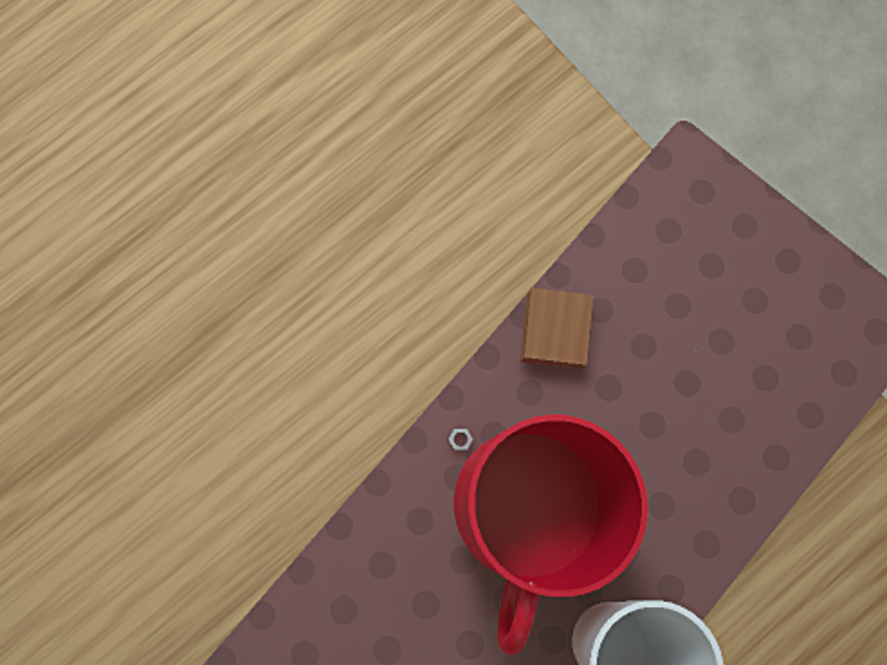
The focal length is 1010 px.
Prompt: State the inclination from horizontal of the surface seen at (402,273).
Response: ~0 deg

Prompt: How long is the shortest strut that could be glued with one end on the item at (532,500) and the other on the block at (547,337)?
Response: ~41 millimeters

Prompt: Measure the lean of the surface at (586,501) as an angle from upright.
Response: ~89 deg

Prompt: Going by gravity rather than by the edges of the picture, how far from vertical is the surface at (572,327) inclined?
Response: ~90 deg

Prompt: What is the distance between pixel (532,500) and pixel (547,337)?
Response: ~99 millimeters

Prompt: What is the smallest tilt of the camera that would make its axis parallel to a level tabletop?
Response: ~80 deg

